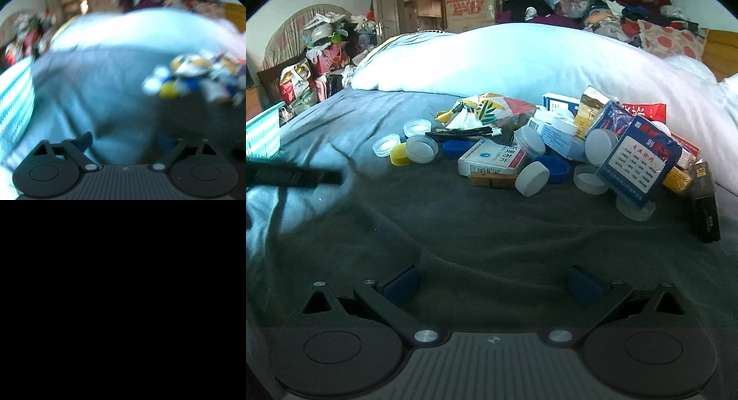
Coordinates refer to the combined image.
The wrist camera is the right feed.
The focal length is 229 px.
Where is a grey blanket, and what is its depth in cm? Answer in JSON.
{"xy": [492, 233], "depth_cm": 18.3}
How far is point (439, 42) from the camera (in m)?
0.438
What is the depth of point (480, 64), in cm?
39.5
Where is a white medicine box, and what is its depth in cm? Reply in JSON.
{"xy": [492, 158], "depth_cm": 23.1}
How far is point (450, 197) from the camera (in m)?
0.220
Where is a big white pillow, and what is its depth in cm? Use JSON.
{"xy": [538, 62], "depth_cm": 32.7}
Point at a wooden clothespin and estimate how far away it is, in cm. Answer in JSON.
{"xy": [492, 181], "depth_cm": 22.3}
